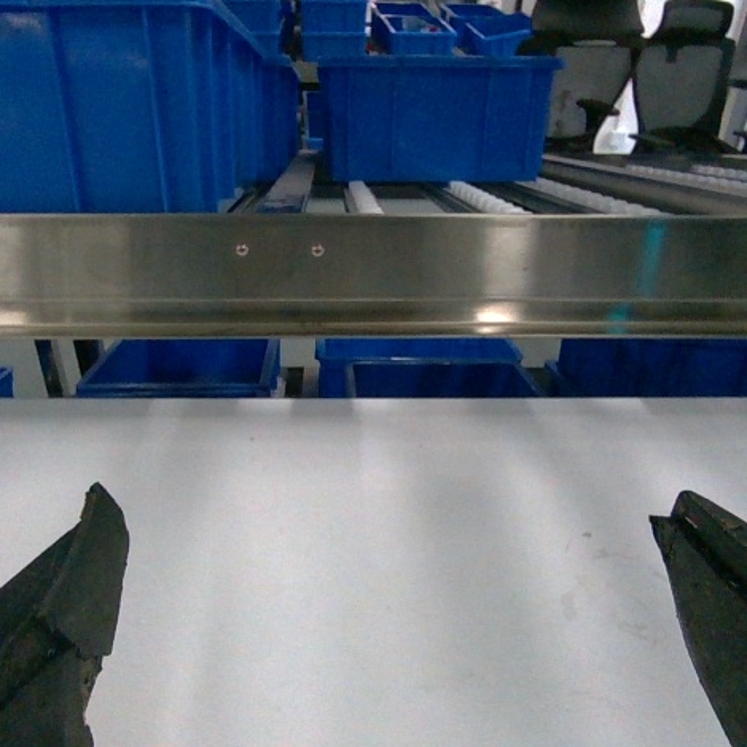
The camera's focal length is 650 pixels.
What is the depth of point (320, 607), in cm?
39.1
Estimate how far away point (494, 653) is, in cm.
36.5
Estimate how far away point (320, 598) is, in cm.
39.8
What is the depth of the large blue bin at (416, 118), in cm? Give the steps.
Real span ~ 32.1 cm
Edge pixels: (328, 118), (547, 118)
Span in pixels = 547 - 328 = 219 px
Depth = focal length * real span / span in pixels = 650 * 32.1 / 219 = 95.3 cm
